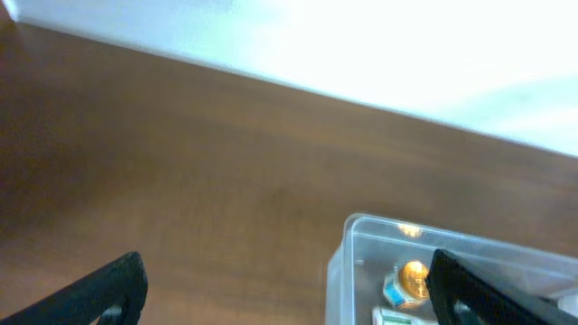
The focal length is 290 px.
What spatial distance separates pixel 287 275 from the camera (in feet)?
1.161

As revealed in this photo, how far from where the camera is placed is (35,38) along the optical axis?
0.528m

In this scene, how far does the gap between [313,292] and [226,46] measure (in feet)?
1.483

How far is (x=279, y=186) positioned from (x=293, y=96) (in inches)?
8.49

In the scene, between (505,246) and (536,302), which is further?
(505,246)

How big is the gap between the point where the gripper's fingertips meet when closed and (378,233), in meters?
0.255

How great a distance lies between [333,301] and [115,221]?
0.275 meters

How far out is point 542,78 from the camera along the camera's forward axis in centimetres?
52.1

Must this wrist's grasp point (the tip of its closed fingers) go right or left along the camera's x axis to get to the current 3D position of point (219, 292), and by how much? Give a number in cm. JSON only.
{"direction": "left", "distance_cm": 7.8}

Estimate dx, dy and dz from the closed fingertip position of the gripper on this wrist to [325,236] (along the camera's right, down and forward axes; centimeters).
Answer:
(4.9, 6.6, 30.1)

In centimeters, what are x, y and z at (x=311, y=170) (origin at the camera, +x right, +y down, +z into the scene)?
(3.3, 1.1, 46.4)

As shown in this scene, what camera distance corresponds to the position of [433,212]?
0.459 meters

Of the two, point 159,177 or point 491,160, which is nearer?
point 159,177

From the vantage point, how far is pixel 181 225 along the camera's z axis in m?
0.366

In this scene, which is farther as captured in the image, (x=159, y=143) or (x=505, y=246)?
(x=159, y=143)

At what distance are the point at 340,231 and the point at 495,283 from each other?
1.124ft

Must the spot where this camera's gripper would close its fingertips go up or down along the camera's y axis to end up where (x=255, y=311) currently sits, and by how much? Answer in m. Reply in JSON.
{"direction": "down", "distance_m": 0.130}

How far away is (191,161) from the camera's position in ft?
1.413

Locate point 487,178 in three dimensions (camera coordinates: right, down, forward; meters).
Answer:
(0.362, 0.027, 0.534)

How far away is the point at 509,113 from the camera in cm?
58.1

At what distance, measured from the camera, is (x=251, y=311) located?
321 mm

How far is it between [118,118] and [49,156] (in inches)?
4.12

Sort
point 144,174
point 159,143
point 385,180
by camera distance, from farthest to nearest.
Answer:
point 385,180, point 159,143, point 144,174

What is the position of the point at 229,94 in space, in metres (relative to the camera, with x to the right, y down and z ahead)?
(-0.111, -0.127, 0.538)

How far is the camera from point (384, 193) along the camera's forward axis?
0.464 metres

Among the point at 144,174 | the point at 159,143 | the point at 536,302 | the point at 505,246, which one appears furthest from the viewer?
the point at 159,143

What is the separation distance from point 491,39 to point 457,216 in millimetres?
299
